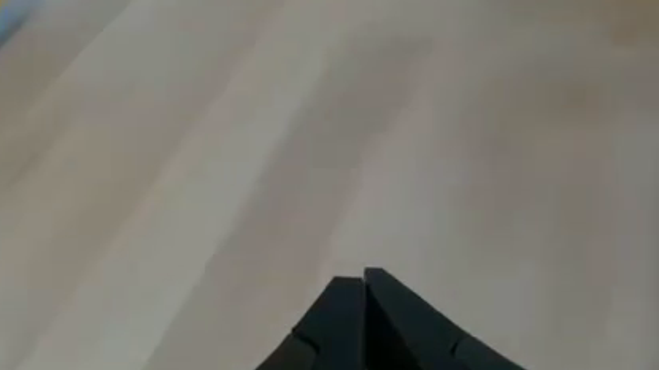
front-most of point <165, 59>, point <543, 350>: Point <543, 350>.
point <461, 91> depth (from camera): 28 centimetres.
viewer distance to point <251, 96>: 28 centimetres.
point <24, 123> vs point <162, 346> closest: Point <162, 346>.
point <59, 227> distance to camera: 23 centimetres.
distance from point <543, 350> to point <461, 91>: 14 centimetres.
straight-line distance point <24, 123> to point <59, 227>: 7 centimetres.
